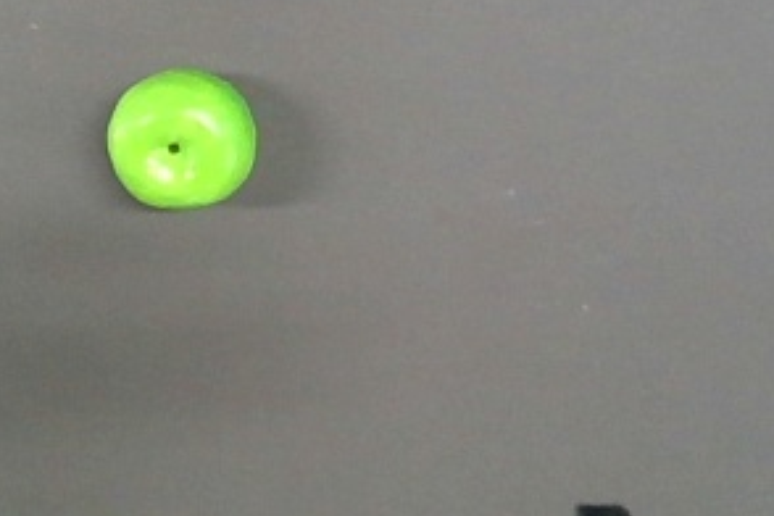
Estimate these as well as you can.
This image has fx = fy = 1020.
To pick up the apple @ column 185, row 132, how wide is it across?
76 mm
